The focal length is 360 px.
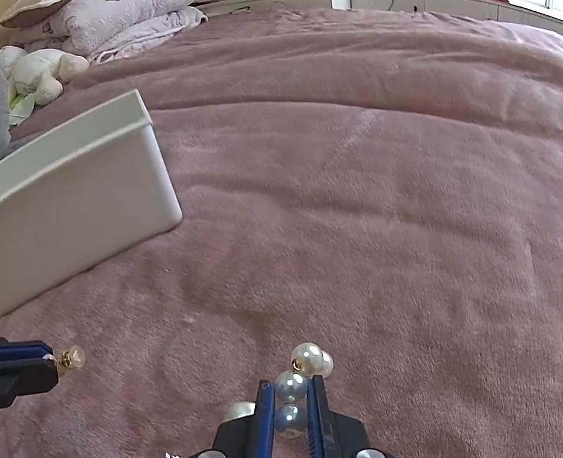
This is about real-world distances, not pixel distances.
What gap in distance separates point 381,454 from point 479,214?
22.9 cm

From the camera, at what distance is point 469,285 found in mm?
201

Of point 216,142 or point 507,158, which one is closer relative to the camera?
point 507,158

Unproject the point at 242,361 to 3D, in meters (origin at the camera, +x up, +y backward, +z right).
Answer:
(-0.072, -0.189, -0.022)

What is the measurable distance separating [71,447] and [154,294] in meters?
0.116

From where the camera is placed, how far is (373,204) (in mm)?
274

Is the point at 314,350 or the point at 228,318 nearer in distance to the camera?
the point at 314,350

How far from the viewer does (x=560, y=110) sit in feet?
1.180

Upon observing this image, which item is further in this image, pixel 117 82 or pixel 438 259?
pixel 117 82

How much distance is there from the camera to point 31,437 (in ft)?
0.524

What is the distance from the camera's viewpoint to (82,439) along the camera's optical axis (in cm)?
15.9

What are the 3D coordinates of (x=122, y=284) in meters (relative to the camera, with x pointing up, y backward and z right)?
(-0.037, -0.247, -0.117)

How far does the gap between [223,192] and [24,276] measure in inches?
7.46

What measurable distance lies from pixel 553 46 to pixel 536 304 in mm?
908

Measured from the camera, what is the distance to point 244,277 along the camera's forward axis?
23.4 centimetres

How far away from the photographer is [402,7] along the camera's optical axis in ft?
4.643

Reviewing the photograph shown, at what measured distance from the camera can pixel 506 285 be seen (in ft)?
0.644

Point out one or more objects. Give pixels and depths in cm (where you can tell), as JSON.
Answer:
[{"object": "white box", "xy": [56, 210], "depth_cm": 23.6}, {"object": "plush toy", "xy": [39, 72], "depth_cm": 81.0}, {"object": "pillow", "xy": [116, 4]}, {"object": "pink bedspread", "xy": [439, 198], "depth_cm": 26.7}, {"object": "pearl cluster earring", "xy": [296, 387], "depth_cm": 10.8}]
